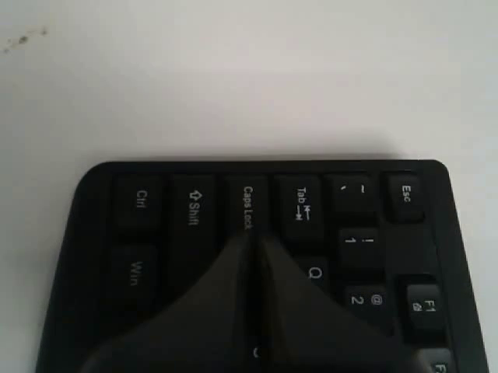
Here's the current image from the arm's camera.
I need the width of the key at (138,193). Measure in centimetres. 1.6 cm
How far away does the keyboard sit from the point where this was shot? Measure in centimetres. 13.3 cm
